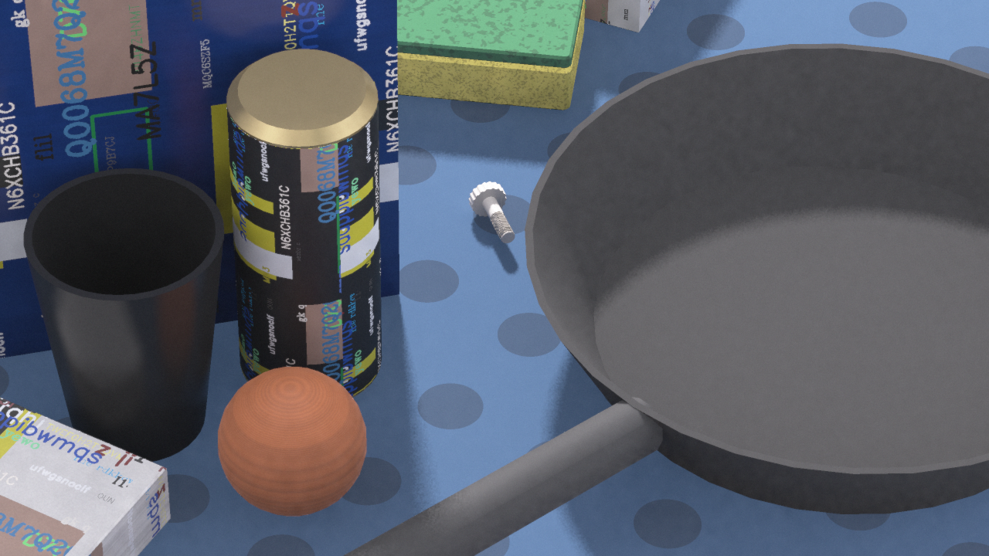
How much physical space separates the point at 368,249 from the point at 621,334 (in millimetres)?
119

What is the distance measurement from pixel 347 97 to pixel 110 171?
97 mm

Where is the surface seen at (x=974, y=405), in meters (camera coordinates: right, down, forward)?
(0.178, 0.047, 1.291)

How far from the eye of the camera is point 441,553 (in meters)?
1.157

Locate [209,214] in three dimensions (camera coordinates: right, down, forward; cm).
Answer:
(-10.1, -2.3, 123.7)

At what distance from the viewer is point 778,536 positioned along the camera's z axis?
4.088ft

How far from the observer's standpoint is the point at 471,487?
46.48 inches

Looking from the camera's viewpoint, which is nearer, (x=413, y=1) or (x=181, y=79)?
(x=181, y=79)

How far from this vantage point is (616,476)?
4.157 feet

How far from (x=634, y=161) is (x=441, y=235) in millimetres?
81

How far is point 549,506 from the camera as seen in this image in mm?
1195

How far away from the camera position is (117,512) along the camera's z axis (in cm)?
121.3

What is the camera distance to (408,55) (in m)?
1.412

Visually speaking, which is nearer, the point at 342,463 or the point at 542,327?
the point at 342,463

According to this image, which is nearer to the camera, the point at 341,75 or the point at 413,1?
the point at 341,75

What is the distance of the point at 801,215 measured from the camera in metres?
1.369

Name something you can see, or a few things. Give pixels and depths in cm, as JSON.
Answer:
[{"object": "can", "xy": [307, 216], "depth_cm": 122.3}, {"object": "ball", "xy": [292, 441], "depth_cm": 121.4}]

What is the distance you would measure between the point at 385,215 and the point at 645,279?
10.7 centimetres
